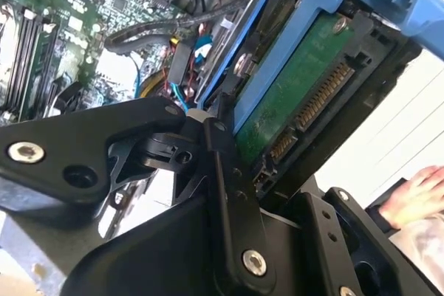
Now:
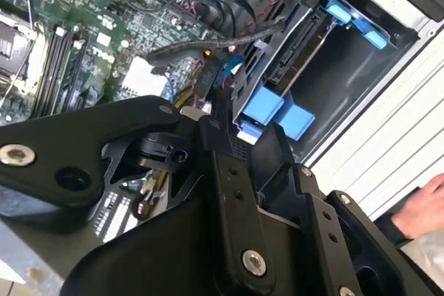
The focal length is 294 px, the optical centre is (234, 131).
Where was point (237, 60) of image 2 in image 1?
[204, 41]
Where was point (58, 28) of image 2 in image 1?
[27, 10]
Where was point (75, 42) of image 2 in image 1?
[45, 25]
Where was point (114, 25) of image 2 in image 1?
[85, 9]
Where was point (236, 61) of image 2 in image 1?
[202, 42]
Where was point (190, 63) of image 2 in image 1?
[164, 48]
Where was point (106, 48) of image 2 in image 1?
[78, 32]
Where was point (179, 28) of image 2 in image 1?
[150, 11]
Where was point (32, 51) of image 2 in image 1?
[3, 35]
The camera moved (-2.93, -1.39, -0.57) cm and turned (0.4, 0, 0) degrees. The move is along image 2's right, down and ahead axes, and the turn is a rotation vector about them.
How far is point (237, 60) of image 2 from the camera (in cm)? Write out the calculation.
Match in image 1: (204, 41)
Lens distortion: small
Corrected for the turn = (204, 41) rotated by (-0.4, 0, 0) degrees = (204, 43)
Shift in x = 204 - 237 = -33 px
Pixels from centre = 204 - 234 = -30 px
Depth = (focal length × move right - pixels from centre × move ahead) / shift = (294 × (-2.93) - (-30) × (-0.57)) / (-33) = (-861.42 - 17.1) / (-33) = -878.52 / (-33) = 26.6 cm
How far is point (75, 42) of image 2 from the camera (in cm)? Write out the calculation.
Match in image 1: (45, 25)
Lens distortion: small
Corrected for the turn = (45, 25) rotated by (-0.4, 0, 0) degrees = (45, 27)
Shift in x = 45 - 75 = -30 px
Pixels from centre = 45 - 234 = -189 px
Depth = (focal length × move right - pixels from centre × move ahead) / shift = (294 × (-2.93) - (-189) × (-0.57)) / (-30) = (-861.42 - 107.73) / (-30) = -969.15 / (-30) = 32.3 cm
